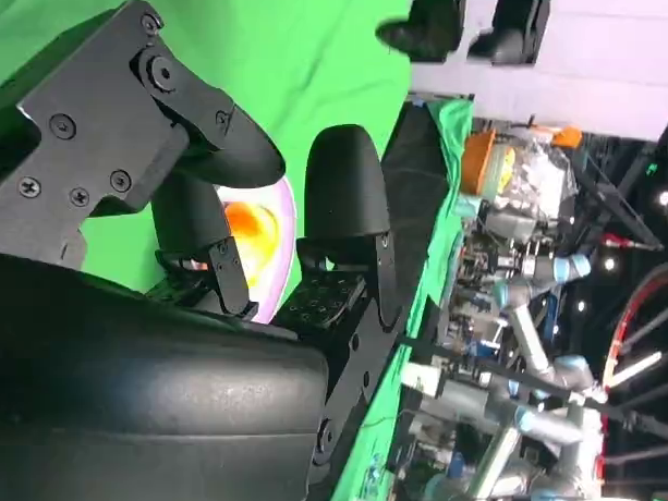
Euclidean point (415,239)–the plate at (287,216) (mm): 660
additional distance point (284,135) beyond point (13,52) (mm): 215
